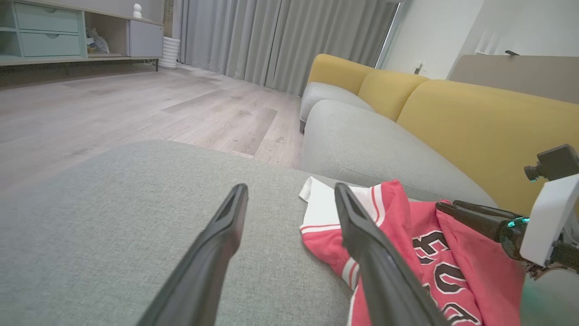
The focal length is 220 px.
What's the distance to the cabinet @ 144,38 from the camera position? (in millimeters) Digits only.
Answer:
2063
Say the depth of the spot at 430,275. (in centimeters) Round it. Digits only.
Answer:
23
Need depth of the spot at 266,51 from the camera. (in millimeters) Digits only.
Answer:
3232
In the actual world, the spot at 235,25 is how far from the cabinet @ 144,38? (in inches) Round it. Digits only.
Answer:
57
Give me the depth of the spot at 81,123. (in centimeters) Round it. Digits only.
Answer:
107
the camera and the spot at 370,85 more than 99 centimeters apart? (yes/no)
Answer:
Yes
